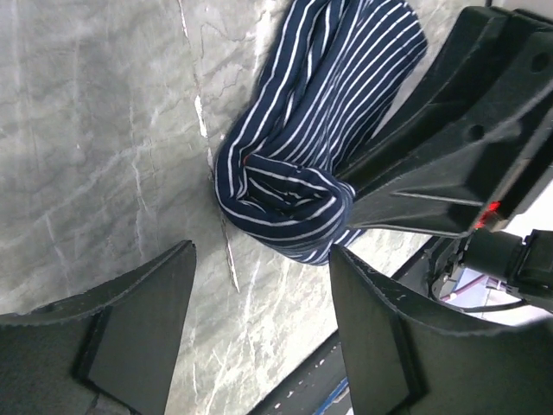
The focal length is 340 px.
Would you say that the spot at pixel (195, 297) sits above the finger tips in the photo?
No.
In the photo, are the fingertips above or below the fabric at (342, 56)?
In the photo, the fingertips are below the fabric at (342, 56).
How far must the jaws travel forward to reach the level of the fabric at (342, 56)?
It's 9.0 centimeters.
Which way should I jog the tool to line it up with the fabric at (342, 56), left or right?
It's right for the fabric at (342, 56).
